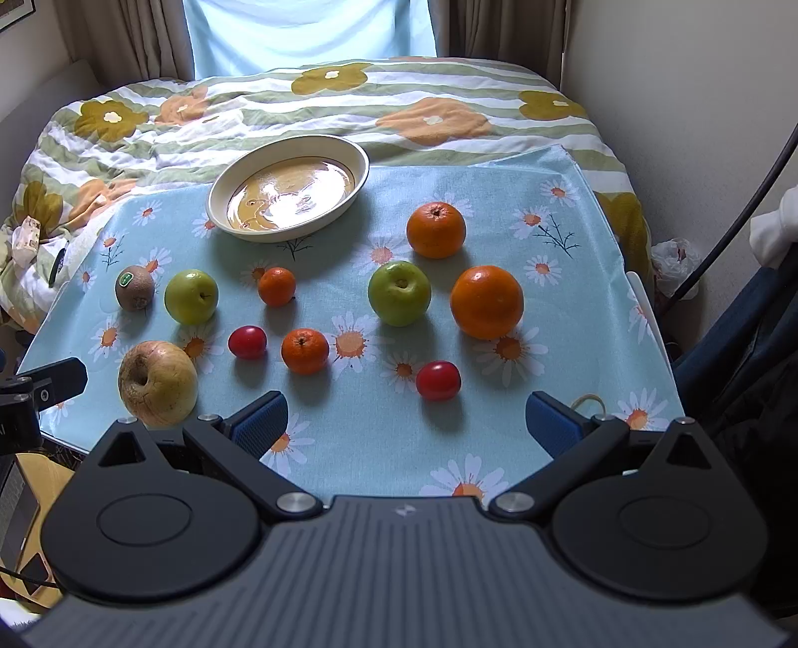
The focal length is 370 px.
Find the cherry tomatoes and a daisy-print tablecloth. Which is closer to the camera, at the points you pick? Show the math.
Cherry tomatoes: pixel (438, 380), depth ≈ 26.7 cm
Daisy-print tablecloth: pixel (574, 319), depth ≈ 31.7 cm
Comparison: 26.7 < 31.7
Answer: cherry tomatoes
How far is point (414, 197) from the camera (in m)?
0.42
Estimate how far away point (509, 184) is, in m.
0.43
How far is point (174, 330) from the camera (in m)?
0.32
